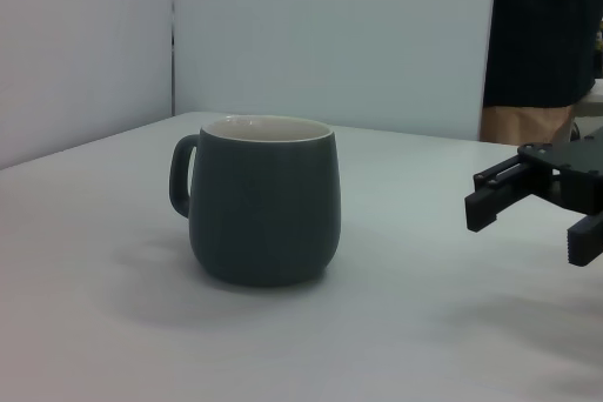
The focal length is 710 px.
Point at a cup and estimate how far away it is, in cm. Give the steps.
Location: (261, 203)
Opposite edges: (255, 116), (255, 286)
Apparent size = 286 - 116 = 170 px
True size ≈ 10.4 cm
Depth = focal length × true size / apparent size = 710 × 10.4 / 170 = 43.4 cm
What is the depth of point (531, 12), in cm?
98.2
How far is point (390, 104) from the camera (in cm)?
81.7
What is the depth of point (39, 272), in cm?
42.8
